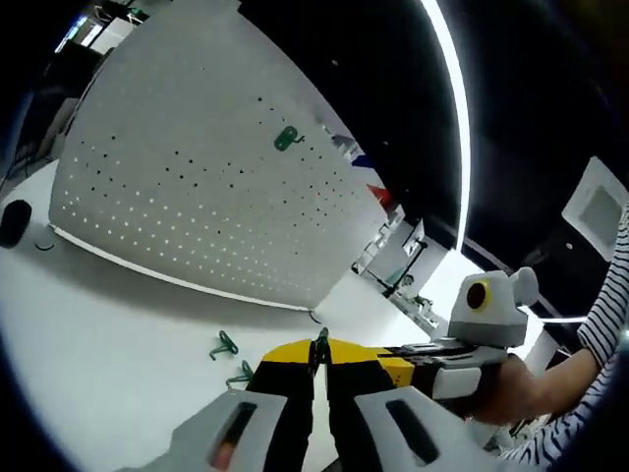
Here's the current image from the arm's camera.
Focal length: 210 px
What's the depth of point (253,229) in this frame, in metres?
0.357 metres
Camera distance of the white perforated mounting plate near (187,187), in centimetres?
25.1 centimetres
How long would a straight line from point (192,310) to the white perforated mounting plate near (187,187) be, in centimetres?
19.8 centimetres
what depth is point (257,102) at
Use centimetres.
24.2 centimetres
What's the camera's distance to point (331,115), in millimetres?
2845 millimetres
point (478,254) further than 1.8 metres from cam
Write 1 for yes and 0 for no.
1
